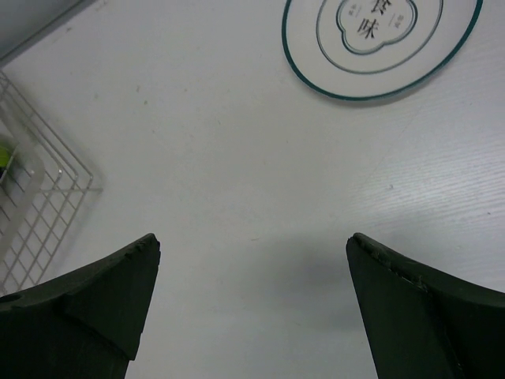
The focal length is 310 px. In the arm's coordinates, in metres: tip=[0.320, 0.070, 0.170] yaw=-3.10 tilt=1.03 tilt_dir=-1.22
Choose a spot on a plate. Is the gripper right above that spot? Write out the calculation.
Plate: pixel (351, 49)
Going straight down, the gripper lands at: (336, 233)
Offset right in the image ≈ 0.027 m
Offset up in the image ≈ 0.177 m
Image right, in the arm's axes = (cos(yaw), sin(yaw)) = (cos(-3.10), sin(-3.10)) = (-0.999, -0.042)
Image up, in the arm's axes = (-sin(yaw), cos(yaw)) = (0.042, -0.999)
Move = offset right * image right + offset up * image up = 0.027 * (-0.999, -0.042) + 0.177 * (0.042, -0.999) = (-0.020, -0.178) m
Target = tip + move = (0.320, 0.070) + (-0.020, -0.178) = (0.300, -0.108) m
Length of the move = sqrt((-0.020)^2 + (-0.178)^2) = 0.179 m
Lined up (within 0.02 m)? 0.179 >= 0.02, so no
